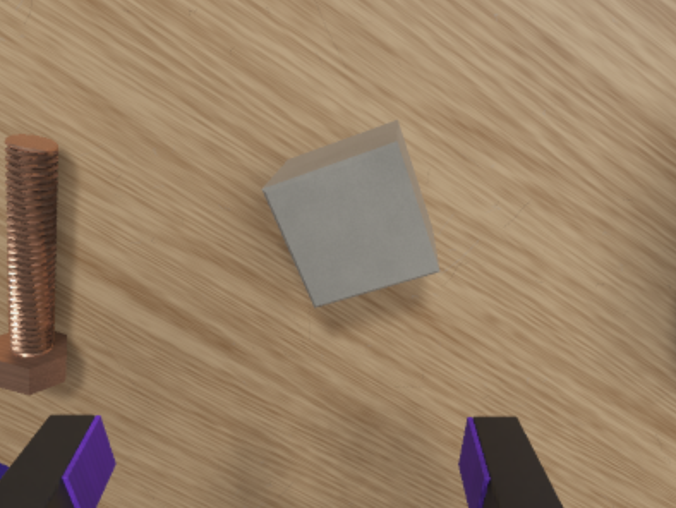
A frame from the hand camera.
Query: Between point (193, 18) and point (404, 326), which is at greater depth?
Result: point (404, 326)
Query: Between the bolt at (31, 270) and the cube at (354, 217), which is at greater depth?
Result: bolt
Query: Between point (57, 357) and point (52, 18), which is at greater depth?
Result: point (57, 357)
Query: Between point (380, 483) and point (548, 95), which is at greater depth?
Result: point (380, 483)
